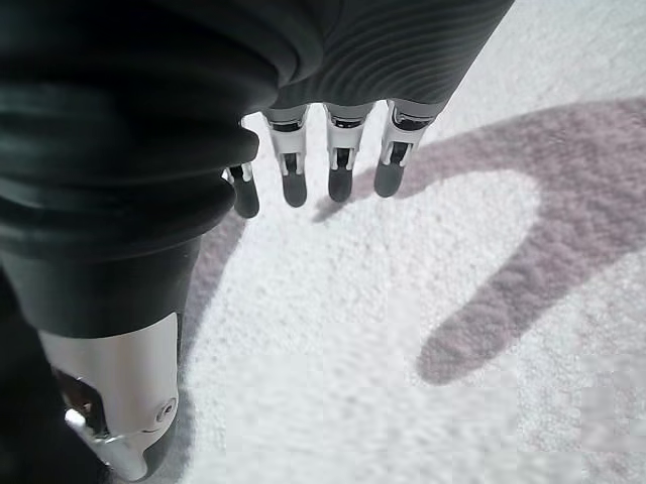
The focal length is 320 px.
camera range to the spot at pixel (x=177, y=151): 0.05 meters
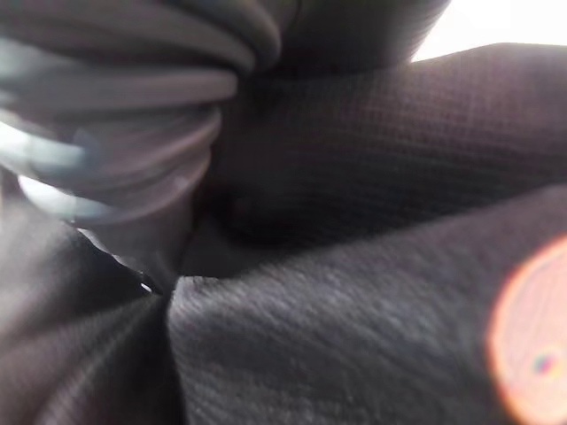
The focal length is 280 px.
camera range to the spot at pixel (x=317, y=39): 0.07 meters
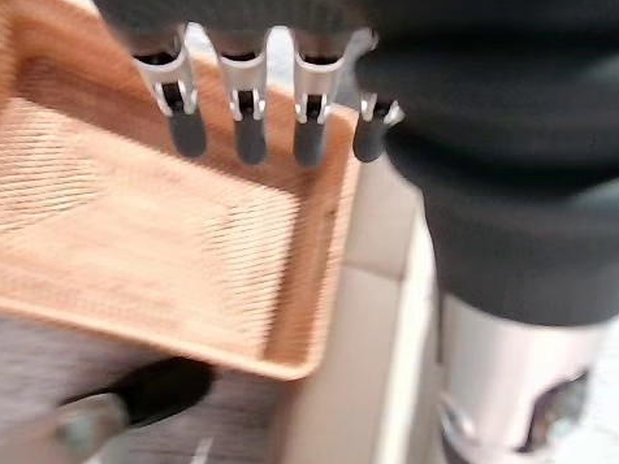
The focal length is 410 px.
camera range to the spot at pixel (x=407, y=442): 0.35 meters
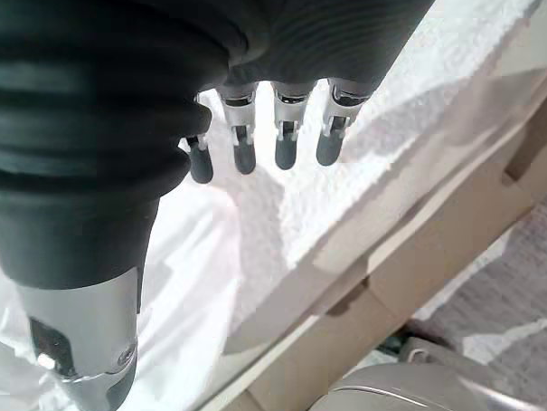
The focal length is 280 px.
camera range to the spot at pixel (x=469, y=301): 0.52 meters
